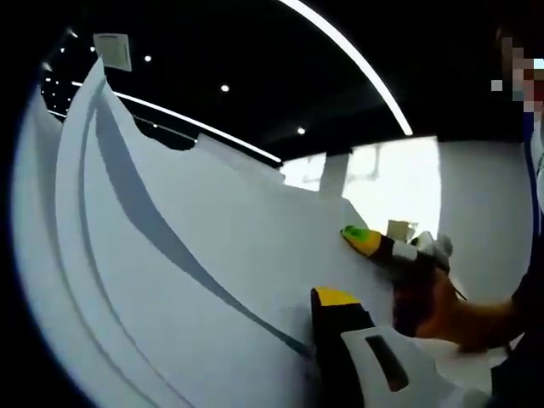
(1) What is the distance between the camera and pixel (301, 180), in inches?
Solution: 168.4 inches
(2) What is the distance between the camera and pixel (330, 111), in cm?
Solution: 273.1 centimetres
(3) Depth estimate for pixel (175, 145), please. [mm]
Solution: 4448 millimetres
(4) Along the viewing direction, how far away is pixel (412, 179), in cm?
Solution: 219.9 centimetres
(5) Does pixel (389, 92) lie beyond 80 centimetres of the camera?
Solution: Yes
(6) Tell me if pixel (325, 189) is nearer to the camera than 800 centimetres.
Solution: Yes
